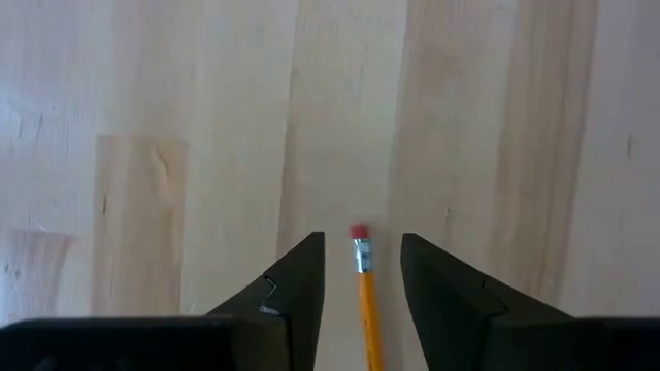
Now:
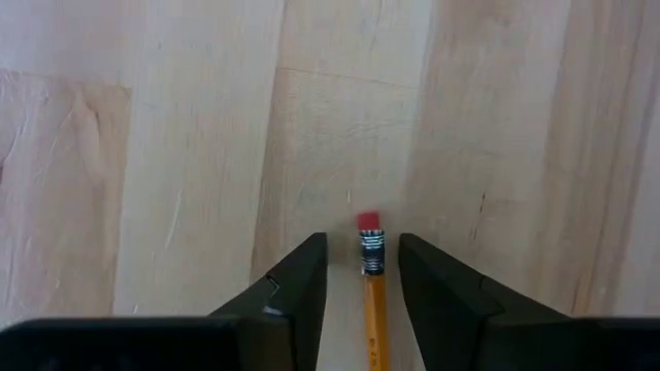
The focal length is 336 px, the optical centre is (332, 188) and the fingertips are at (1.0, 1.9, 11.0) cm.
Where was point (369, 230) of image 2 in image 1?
[359, 238]
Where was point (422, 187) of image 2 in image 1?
[399, 203]
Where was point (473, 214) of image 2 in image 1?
[441, 223]
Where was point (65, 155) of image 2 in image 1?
[144, 190]
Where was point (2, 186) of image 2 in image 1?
[105, 213]
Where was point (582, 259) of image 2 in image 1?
[532, 255]
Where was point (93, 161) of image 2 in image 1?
[163, 194]
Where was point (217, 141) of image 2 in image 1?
[248, 177]
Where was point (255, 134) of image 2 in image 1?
[274, 171]
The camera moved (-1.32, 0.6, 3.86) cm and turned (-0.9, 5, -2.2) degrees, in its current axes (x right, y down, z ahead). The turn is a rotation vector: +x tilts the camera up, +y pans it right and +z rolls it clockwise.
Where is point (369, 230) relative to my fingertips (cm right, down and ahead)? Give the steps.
Match in image 1: (359, 238)
Lens distortion: small
Corrected for the turn = (359, 238) rotated by (0.9, -5, 2.2) degrees = (328, 233)
Parallax in x = 328 − 369 = -41 px
Pixels from centre = 328 − 332 = -4 px
Depth = (focal length × move right − pixels from centre × move ahead) ÷ parallax = (336 × (-1.32) − (-4) × 3.86) ÷ (-41) = (-443.52 − (-15.44)) ÷ (-41) = -428.08 ÷ (-41) = 10.4 cm
Right of the camera = (x − centre x) × depth ÷ focal length = (369 − 332) × 10.4 ÷ 336 = 1.1 cm
Down from the camera = (y − centre y) × depth ÷ focal length = (230 − 188) × 10.4 ÷ 336 = 1.3 cm
Offset = (right, down, depth) − fingertips = (1.1, 1.3, 10.4) − (1.0, 1.9, 11.0) = (0.1, -0.6, -0.6) cm
If I closed now, would that point be between the fingertips? yes
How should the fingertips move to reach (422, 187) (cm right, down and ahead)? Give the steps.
Match in image 1: (399, 203)
Lens distortion: small
Corrected for the turn = (399, 203) rotated by (0.9, -5, 2.2) degrees = (368, 200)
Parallax in x = 368 − 422 = -54 px
Pixels from centre = 368 − 332 = 36 px
Depth = (focal length × move right − pixels from centre × move ahead) ÷ parallax = (336 × (-1.32) − 36 × 3.86) ÷ (-54) = (-443.52 − 138.96) ÷ (-54) = -582.48 ÷ (-54) = 10.8 cm
Right of the camera = (x − centre x) × depth ÷ focal length = (422 − 332) × 10.8 ÷ 336 = 2.9 cm
Down from the camera = (y − centre y) × depth ÷ focal length = (187 − 188) × 10.8 ÷ 336 = 0.0 cm
Offset = (right, down, depth) − fingertips = (2.9, 0.0, 10.8) − (1.0, 1.9, 11.0) = (1.9, -1.9, -0.2) cm
If I closed now, would that point be between the fingertips? no
